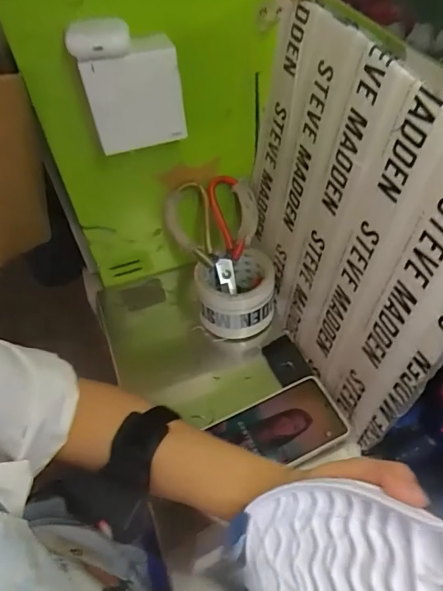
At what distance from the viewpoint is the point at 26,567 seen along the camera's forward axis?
269 millimetres

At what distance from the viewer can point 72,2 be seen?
40.1 cm

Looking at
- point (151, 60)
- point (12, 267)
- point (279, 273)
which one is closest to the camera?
point (151, 60)

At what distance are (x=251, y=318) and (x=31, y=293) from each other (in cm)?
36.4

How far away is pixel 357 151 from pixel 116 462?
12.75 inches

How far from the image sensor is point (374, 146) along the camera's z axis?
368mm

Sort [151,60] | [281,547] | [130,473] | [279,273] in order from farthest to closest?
1. [279,273]
2. [151,60]
3. [130,473]
4. [281,547]

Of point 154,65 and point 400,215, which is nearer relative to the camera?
point 400,215

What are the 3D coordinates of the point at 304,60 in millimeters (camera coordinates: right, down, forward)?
(80, -224, 439)

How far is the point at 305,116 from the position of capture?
17.92 inches

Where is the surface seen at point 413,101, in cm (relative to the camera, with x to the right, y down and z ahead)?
(13.6, -13.7, 32.0)

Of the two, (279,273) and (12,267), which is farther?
(12,267)

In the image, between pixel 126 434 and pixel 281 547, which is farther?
pixel 126 434

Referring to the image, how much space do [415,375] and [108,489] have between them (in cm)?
25.7

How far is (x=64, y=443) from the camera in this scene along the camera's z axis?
1.195 ft

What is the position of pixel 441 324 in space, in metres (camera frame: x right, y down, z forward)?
(0.163, 0.021, 0.329)

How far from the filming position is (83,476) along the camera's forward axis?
354 mm

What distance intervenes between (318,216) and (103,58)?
24.1 centimetres

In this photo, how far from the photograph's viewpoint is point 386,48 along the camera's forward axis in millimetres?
342

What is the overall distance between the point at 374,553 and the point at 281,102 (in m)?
0.43

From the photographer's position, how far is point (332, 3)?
395 mm

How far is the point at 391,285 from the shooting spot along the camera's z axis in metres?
0.37

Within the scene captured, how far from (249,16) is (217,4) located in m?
0.03
